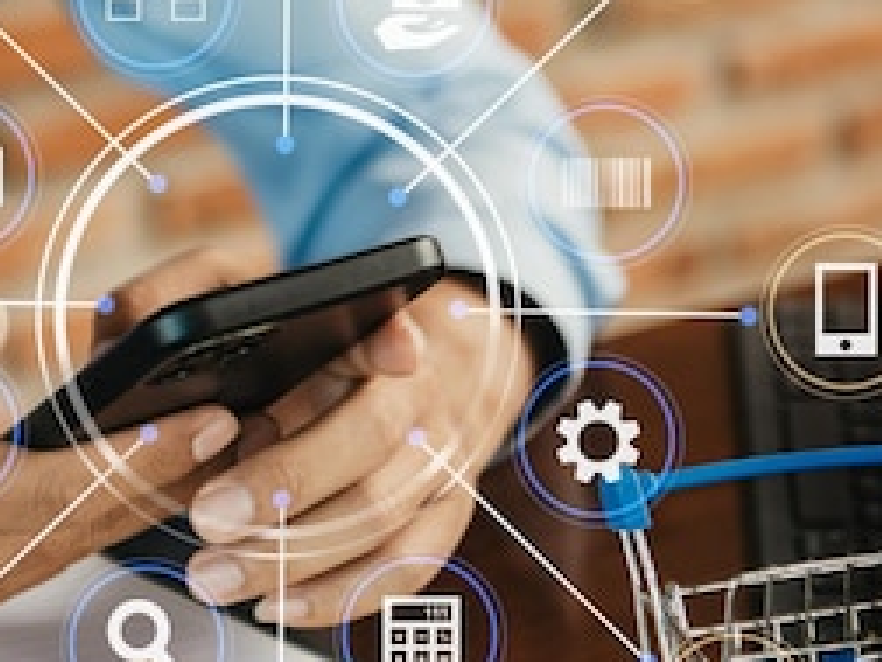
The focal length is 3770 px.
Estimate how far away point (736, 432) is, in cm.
113.8
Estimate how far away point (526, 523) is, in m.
1.083
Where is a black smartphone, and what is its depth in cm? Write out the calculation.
Pixel: (236, 345)
Edge pixels: (15, 436), (442, 257)
Size in pixels = sqrt((442 - 15)**2 + (436 - 257)**2) = 463 px
Physical size ~ 11.3 cm
Distance = focal length * physical size / size in pixels = 3770 * 11.3 / 463 = 92.0 cm
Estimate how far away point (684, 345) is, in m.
1.206
